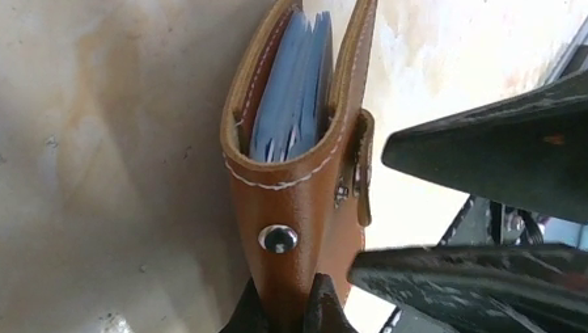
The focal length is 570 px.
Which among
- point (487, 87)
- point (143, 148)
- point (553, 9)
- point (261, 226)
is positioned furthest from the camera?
point (553, 9)

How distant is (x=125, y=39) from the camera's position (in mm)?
114

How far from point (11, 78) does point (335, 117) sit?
57mm

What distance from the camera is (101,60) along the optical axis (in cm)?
11.0

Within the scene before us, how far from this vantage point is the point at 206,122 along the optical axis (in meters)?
0.138

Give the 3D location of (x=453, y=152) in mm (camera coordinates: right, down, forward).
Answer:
(42, -3, 151)

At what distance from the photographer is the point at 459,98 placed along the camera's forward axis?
273mm

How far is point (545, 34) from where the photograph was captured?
0.373 metres

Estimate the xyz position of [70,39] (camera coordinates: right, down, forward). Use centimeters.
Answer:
(-4.1, -2.3, 10.4)

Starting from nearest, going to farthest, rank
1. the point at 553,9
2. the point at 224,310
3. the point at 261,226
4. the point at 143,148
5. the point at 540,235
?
the point at 261,226
the point at 143,148
the point at 224,310
the point at 553,9
the point at 540,235

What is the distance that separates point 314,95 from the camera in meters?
0.118

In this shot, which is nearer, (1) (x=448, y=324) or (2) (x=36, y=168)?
(2) (x=36, y=168)

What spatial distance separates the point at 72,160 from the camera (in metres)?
0.110

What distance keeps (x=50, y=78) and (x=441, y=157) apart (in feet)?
0.325

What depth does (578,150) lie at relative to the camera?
0.449 feet

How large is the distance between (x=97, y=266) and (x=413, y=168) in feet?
0.294

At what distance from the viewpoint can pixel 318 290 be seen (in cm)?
12.6

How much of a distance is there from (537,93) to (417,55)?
93 mm

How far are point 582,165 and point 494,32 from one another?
0.168 m

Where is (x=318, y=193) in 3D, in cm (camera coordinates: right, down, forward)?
(0.4, 0.5, 10.1)

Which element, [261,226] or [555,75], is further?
[555,75]

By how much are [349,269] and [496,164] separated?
4.9 centimetres

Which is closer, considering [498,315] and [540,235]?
[498,315]
